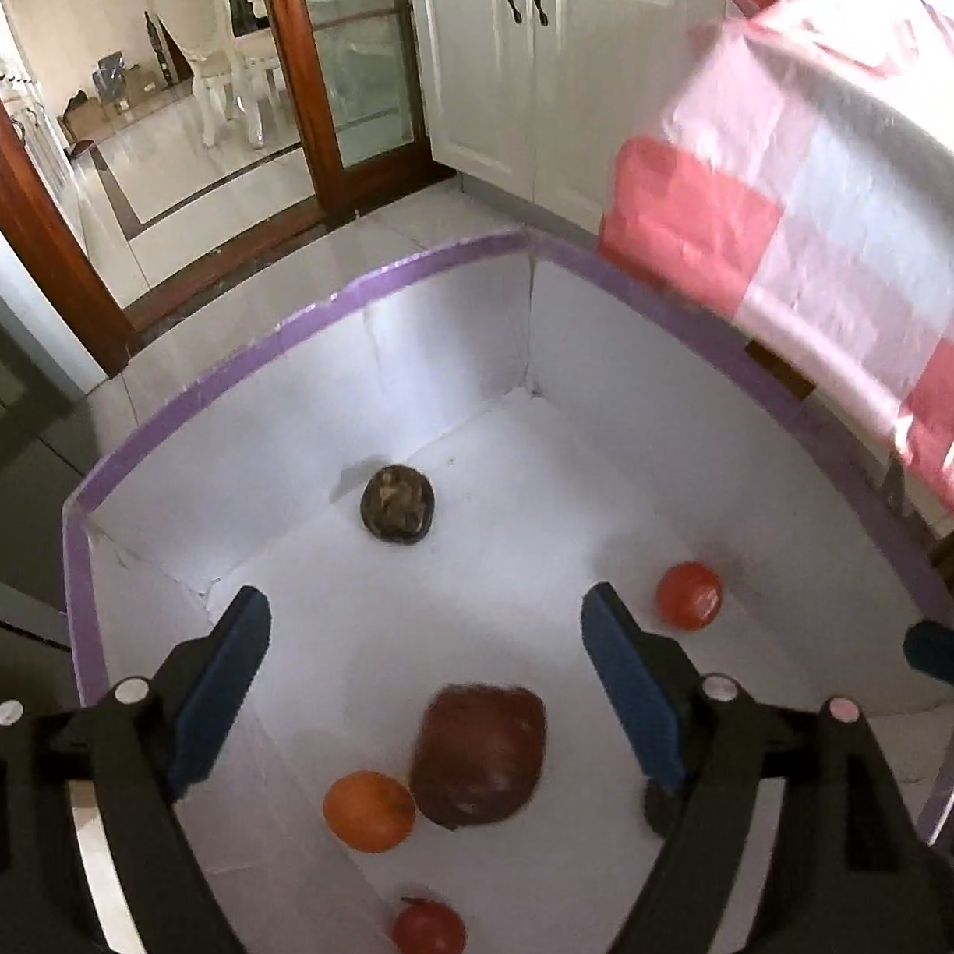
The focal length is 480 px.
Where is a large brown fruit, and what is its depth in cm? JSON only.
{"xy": [481, 755], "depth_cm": 16.4}
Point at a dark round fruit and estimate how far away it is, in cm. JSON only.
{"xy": [399, 502], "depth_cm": 24.3}
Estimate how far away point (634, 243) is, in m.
0.112
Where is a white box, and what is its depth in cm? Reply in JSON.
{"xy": [305, 330], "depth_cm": 19.1}
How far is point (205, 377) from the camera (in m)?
0.175
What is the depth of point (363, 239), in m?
1.181
